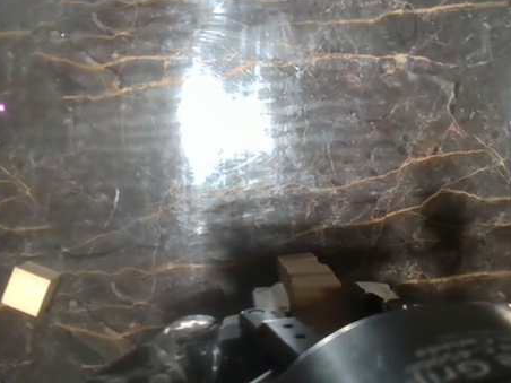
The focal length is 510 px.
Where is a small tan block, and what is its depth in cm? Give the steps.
Pixel: (28, 293)
Opposite edges: (21, 311), (39, 266)
Span in the image = sqrt((39 - 21)**2 + (311 - 266)**2) = 48 px
Actual span ~ 2.4 cm
Distance = focal length * actual span / span in the image = 510 * 2.4 / 48 = 25.5 cm
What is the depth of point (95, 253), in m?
0.28
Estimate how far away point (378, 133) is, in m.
0.28
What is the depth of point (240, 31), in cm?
27.8
